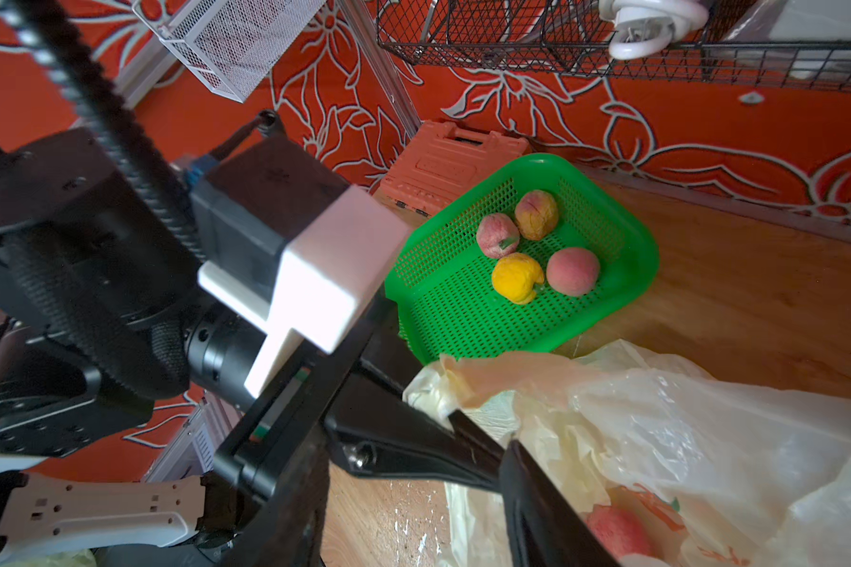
How far are the tips of the gripper jaws from the green basket at x=456, y=319? Reply in plain English. Around 447 mm, I'd say.
Align with the yellow fruit at x=517, y=276: left or right? Reply in plain English. I'm going with right.
Determine if the end effector, advanced 600 mm along its pointing direction, would still be short of the yellow fruit at x=517, y=276. Write 1 for yes and 0 for no. 0
